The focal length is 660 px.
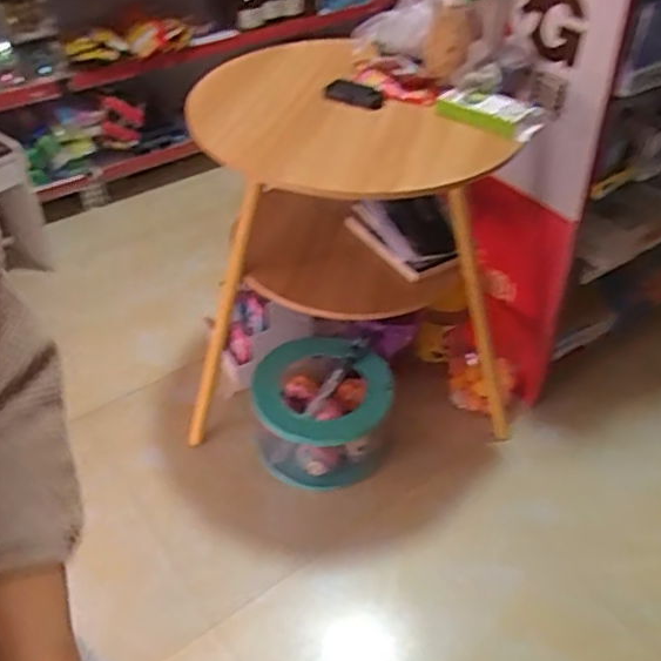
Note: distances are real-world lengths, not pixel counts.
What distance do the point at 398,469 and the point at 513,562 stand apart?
0.283m

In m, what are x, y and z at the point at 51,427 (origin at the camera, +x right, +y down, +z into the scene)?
(-0.156, 0.054, 0.366)

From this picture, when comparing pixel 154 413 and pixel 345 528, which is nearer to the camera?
pixel 345 528

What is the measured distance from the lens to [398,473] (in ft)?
4.472

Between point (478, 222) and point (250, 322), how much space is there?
1.722 feet

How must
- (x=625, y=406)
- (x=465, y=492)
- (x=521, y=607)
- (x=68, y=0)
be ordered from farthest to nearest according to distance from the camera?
(x=68, y=0)
(x=625, y=406)
(x=465, y=492)
(x=521, y=607)

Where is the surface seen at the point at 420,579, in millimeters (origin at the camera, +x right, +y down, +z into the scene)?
(171, 470, 1239)

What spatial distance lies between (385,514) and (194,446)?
430 mm

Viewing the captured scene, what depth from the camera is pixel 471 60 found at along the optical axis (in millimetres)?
1078

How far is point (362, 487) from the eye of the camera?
1345mm

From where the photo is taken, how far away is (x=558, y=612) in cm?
118.5

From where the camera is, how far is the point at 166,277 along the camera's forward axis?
179.1 centimetres

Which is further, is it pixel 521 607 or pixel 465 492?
pixel 465 492

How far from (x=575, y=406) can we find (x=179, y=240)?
3.736 ft

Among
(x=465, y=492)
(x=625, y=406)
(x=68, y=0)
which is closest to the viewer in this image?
(x=465, y=492)

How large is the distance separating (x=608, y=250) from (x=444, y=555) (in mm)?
706

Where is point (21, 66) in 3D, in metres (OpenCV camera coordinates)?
(-0.800, -0.684, 1.695)

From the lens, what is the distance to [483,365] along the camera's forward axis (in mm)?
1410

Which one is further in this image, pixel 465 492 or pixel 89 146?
pixel 89 146

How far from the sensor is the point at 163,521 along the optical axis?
1291mm

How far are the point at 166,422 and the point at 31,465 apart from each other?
45.03 inches

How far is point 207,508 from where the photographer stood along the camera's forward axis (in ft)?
4.291

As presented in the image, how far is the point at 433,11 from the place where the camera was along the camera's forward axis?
110.8 cm
